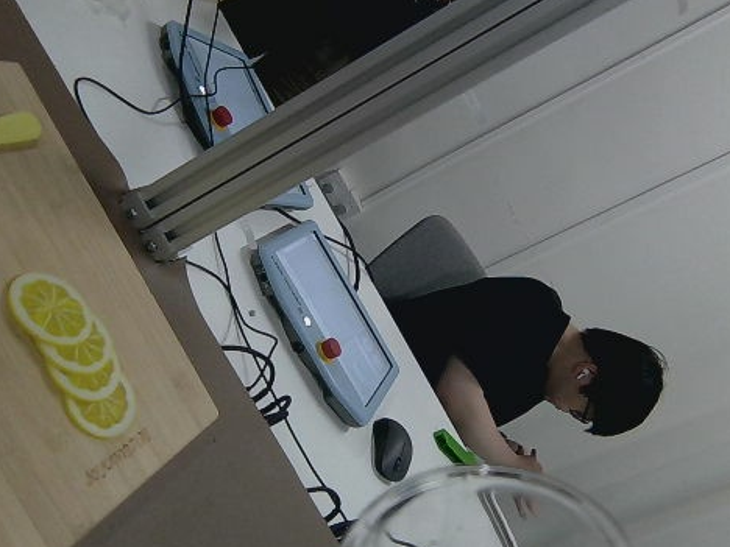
<question>Quick one: depth of the point at (464, 206)?</question>
<answer>2.52 m from the camera.</answer>
<question>depth of the point at (247, 190)</question>
<answer>It's roughly 0.61 m from the lens.</answer>
<question>So which is further, the point at (579, 181) or the point at (131, 75)?</question>
<answer>The point at (579, 181) is deeper.</answer>
<question>distance from the point at (131, 75) to the point at (247, 190)?</question>
<answer>About 0.46 m, straight-line.</answer>
<question>Need to know the nearer one: the point at (35, 480) or the point at (470, 295).</question>
<answer>Pretty sure it's the point at (35, 480).</answer>
<question>Tell me the distance from the viewpoint to the point at (417, 156).</question>
<answer>Its depth is about 2.51 m.</answer>
<question>Measure the straight-line distance from the point at (417, 156) to the point at (470, 295).</question>
<answer>They're about 1.03 m apart.</answer>
